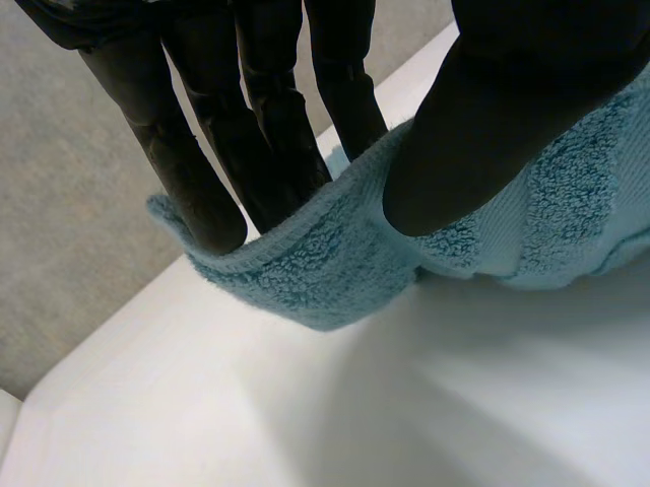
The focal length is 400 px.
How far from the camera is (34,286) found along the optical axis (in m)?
0.57

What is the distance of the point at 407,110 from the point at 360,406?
1.582 ft

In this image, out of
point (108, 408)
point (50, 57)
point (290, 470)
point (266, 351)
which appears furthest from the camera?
point (50, 57)

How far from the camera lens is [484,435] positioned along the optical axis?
0.18 meters

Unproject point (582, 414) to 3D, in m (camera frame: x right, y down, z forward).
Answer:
(0.106, 0.070, 0.164)

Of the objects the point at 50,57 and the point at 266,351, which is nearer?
the point at 266,351

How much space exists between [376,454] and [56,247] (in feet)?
1.87

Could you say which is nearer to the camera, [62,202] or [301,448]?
[301,448]

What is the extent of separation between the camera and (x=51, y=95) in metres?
0.54

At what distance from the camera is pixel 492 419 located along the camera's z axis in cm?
18.2

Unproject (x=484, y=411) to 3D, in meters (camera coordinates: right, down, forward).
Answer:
(0.075, 0.078, 0.187)

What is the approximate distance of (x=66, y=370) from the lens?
563 millimetres

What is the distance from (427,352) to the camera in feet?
0.76

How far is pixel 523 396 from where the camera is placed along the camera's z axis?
18.2 cm

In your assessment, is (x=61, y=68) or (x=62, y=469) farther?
(x=61, y=68)

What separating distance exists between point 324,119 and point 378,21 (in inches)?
8.74

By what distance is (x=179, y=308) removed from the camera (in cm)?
50.6

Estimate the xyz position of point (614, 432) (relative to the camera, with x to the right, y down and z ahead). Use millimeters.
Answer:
(112, 72, 154)

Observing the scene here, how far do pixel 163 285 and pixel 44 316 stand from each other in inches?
6.94

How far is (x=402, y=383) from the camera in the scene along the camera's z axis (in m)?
0.23

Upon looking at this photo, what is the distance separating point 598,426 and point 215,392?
267 mm

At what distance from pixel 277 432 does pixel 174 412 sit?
0.13 meters

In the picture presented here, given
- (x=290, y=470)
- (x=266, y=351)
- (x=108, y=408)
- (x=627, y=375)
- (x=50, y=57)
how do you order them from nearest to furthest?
(x=627, y=375) < (x=290, y=470) < (x=266, y=351) < (x=108, y=408) < (x=50, y=57)
